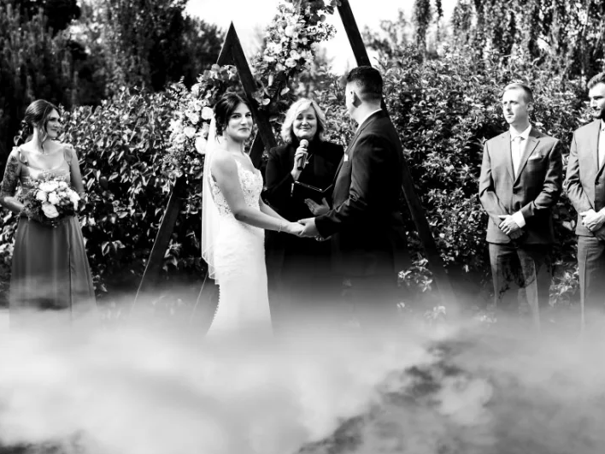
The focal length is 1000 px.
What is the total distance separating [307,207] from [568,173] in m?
2.21

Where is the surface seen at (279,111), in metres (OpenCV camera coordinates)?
(-0.19, -0.95, 8.29)

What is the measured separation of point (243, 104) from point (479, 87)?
471 centimetres

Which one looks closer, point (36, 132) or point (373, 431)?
point (373, 431)

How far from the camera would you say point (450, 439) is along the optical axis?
991mm

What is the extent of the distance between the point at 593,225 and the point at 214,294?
3.08 metres

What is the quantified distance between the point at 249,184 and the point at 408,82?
14.8ft

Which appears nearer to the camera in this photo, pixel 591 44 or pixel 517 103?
pixel 517 103

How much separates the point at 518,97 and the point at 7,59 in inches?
840

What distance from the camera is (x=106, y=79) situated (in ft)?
134

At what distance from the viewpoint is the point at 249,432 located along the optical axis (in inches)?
40.3

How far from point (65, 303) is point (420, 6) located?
75.9 ft

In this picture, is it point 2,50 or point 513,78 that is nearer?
point 513,78

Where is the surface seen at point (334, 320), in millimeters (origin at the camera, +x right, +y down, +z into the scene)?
(46, 132, 1413)

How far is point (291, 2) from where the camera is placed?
7.99 m

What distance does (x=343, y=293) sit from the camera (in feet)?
22.1

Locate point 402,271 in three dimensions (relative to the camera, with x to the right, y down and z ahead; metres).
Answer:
(0.71, 0.32, 7.07)

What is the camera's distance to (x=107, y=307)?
85.8 inches

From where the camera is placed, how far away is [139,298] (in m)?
6.94

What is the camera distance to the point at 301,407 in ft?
3.55

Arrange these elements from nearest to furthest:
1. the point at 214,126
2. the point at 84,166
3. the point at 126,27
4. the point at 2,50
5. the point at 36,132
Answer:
the point at 214,126 → the point at 36,132 → the point at 84,166 → the point at 2,50 → the point at 126,27

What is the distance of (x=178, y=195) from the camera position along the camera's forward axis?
8034 mm

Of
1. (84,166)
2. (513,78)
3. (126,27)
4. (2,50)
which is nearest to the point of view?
(84,166)
